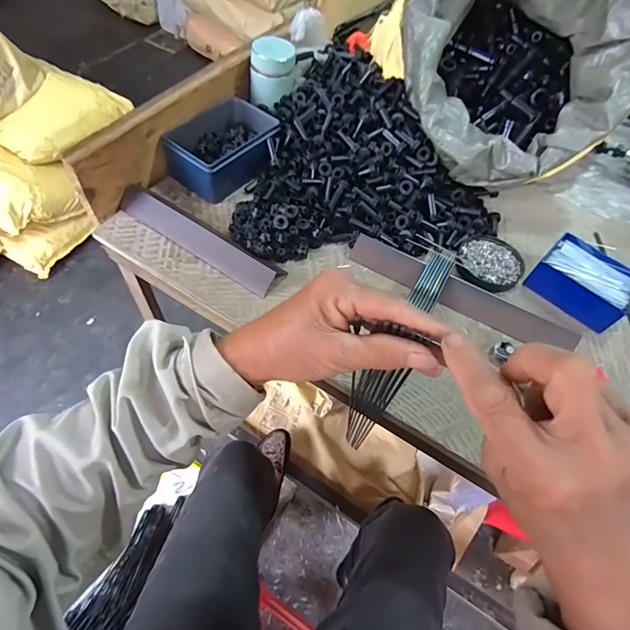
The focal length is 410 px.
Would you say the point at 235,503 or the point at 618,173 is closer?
the point at 235,503

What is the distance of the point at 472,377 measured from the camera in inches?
7.85

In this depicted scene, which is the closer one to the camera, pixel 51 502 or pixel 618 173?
pixel 51 502

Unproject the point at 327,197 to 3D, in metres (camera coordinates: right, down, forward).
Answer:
(0.015, -0.160, 0.566)

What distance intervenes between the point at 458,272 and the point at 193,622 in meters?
0.55

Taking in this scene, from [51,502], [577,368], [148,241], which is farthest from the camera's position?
[148,241]

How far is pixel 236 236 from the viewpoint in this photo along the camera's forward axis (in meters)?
0.53

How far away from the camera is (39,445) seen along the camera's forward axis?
23.8 centimetres

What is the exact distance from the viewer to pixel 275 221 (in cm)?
52.6

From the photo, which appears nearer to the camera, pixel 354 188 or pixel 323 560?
pixel 354 188

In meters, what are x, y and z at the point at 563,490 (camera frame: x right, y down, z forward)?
(0.104, 0.074, 0.174)

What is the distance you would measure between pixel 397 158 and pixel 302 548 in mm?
968

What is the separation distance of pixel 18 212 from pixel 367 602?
1.53 metres

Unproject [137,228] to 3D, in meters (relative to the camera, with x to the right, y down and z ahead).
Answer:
(-0.237, -0.115, 0.542)

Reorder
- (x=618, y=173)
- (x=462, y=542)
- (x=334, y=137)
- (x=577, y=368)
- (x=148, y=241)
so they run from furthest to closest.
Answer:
1. (x=462, y=542)
2. (x=618, y=173)
3. (x=334, y=137)
4. (x=148, y=241)
5. (x=577, y=368)

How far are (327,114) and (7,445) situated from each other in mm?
554

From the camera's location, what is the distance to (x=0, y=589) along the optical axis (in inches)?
8.10

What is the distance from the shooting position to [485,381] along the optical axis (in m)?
0.20

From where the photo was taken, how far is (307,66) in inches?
26.88

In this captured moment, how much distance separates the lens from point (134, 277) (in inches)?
24.12

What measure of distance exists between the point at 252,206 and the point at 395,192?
19.8 centimetres

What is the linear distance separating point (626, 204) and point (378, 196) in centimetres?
43.9

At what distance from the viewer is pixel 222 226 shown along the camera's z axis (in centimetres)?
55.7
